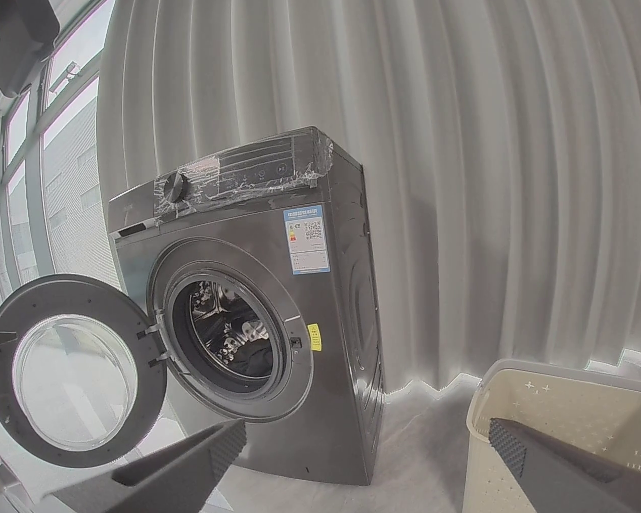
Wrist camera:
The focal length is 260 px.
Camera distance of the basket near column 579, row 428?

It's 31.2 cm away.

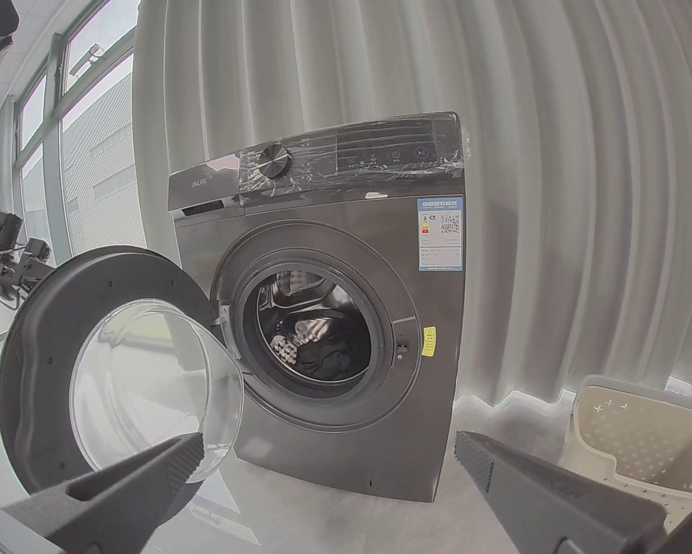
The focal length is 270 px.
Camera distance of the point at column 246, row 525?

It's 48.4 cm away.

